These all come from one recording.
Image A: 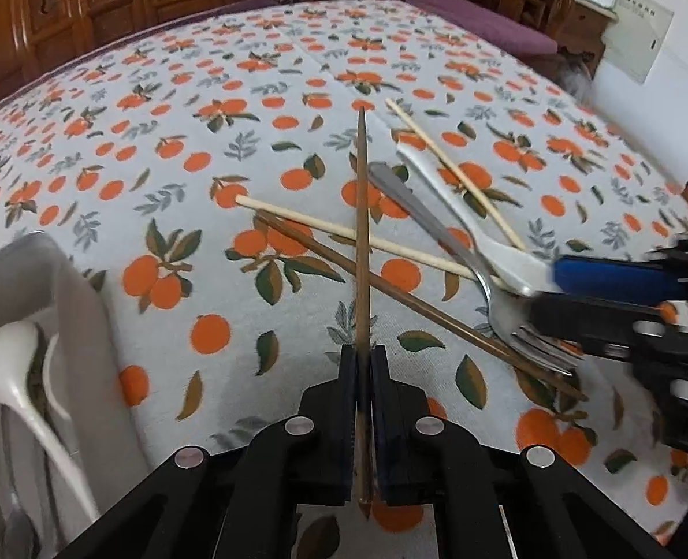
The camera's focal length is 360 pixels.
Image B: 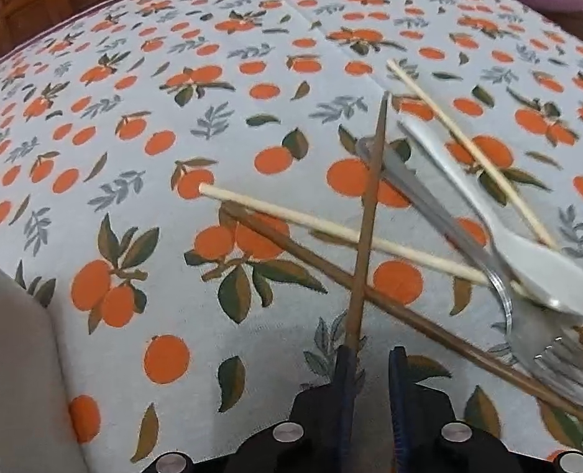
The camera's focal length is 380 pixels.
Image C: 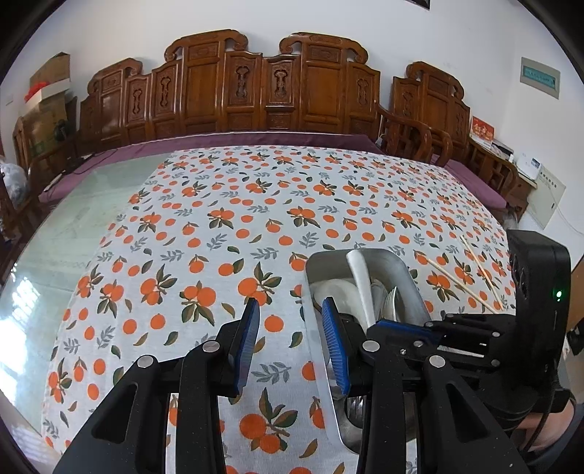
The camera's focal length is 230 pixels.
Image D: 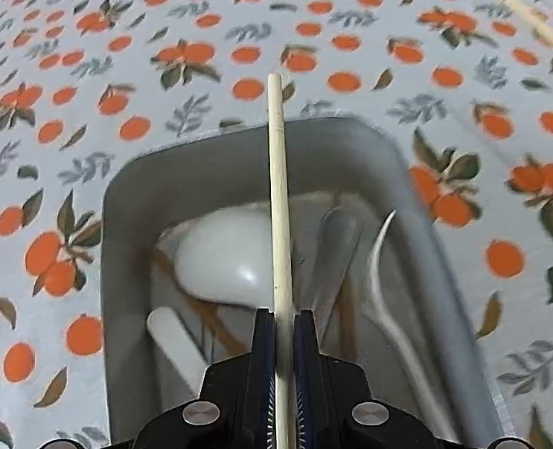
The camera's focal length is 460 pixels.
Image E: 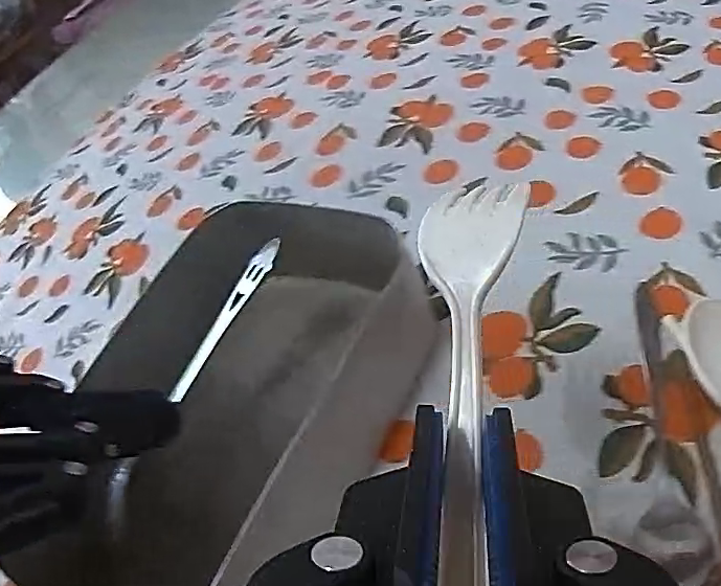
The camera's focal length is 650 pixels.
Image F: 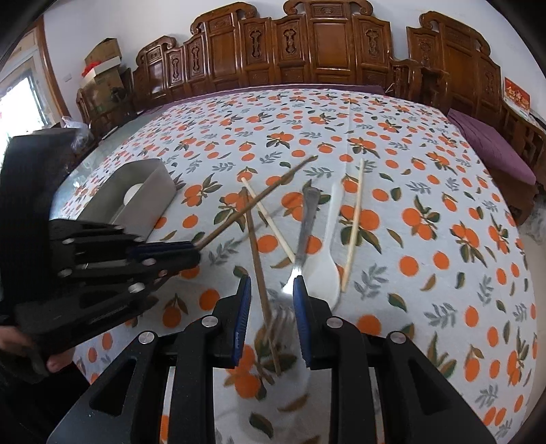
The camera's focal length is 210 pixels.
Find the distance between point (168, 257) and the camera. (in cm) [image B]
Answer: That's 17.2 centimeters.
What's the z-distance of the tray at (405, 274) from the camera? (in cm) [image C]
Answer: It's 23.9 centimeters away.
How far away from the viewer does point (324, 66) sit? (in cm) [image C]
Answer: About 96.9 centimeters from the camera.
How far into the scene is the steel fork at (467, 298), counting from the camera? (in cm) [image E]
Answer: Around 14.4 centimeters.
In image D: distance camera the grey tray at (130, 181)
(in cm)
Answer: 18.8 centimeters from the camera.
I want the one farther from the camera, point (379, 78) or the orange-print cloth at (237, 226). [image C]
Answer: Point (379, 78) is farther.
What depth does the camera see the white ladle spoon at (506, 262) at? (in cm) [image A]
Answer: Somewhere near 18.5 centimeters.
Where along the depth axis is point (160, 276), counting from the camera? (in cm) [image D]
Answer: I'd estimate 21.2 centimeters.
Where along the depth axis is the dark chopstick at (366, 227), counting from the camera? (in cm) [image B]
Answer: It's about 17.0 centimeters away.
